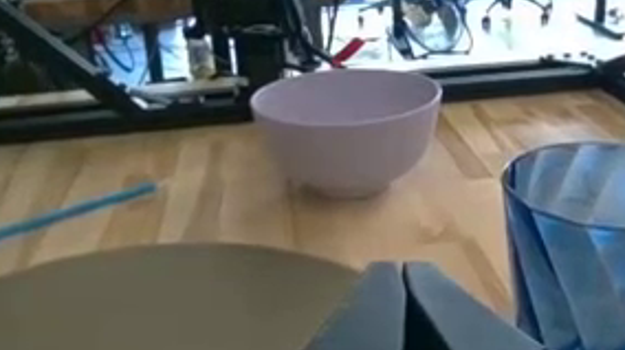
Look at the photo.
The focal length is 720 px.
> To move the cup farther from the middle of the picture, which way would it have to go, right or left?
right
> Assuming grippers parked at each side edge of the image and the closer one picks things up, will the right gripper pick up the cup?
yes
